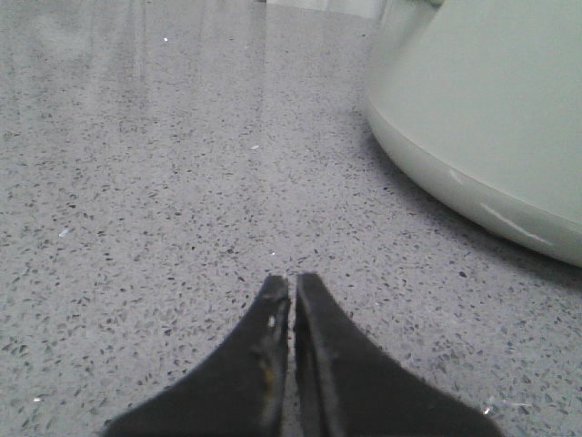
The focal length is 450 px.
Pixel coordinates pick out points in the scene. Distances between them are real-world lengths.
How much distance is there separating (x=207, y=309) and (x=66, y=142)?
0.462 feet

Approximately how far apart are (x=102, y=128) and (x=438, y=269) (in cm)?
20.1

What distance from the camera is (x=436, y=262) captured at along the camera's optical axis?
207 millimetres

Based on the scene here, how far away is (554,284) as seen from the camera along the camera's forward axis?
0.677 ft

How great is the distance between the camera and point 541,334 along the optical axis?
18.0 centimetres

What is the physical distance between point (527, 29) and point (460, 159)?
53 mm

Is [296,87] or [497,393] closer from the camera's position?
[497,393]

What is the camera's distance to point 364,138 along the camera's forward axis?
0.304 m

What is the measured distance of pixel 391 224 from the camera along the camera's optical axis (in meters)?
0.227

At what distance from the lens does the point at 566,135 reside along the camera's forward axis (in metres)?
0.161

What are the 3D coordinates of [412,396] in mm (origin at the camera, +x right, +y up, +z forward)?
(17, -28, 65)

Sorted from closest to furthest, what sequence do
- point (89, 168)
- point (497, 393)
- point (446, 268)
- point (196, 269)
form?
1. point (497, 393)
2. point (196, 269)
3. point (446, 268)
4. point (89, 168)

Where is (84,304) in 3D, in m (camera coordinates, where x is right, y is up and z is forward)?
(-0.074, -0.037, 0.162)

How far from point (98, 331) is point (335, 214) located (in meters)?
0.121

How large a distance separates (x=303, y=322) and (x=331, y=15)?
0.565m

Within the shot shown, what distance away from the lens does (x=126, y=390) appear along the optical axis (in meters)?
0.138

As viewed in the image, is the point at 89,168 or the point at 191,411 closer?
the point at 191,411

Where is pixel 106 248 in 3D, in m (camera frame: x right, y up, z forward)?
(-0.076, -0.020, 0.186)

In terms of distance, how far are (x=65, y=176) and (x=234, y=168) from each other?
3.31 inches

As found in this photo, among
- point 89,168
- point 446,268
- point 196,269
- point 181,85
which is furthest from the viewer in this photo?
point 181,85

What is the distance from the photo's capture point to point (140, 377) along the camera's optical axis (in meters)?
0.142

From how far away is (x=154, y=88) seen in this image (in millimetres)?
322

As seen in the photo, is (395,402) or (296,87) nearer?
(395,402)
